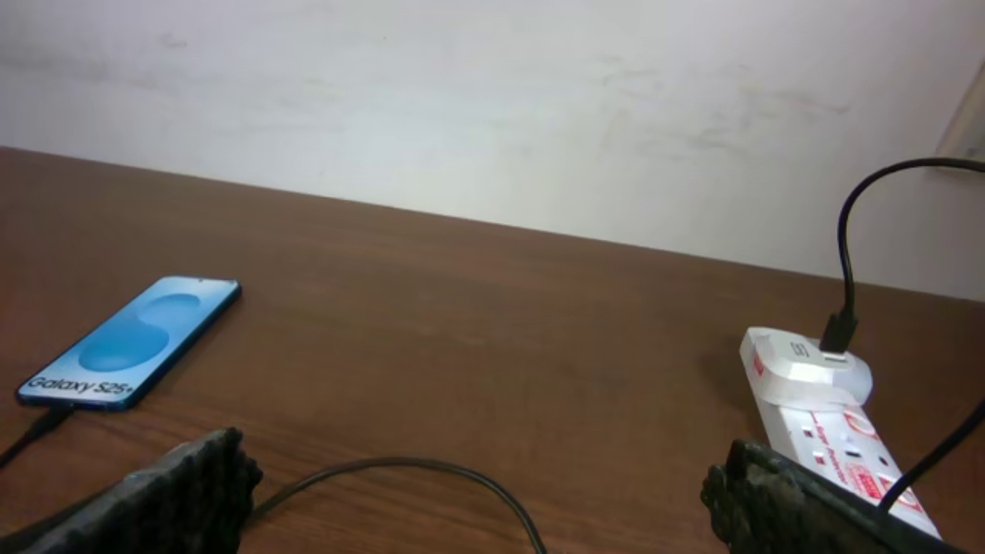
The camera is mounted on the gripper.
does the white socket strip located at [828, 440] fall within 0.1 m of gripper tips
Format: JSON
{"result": false}
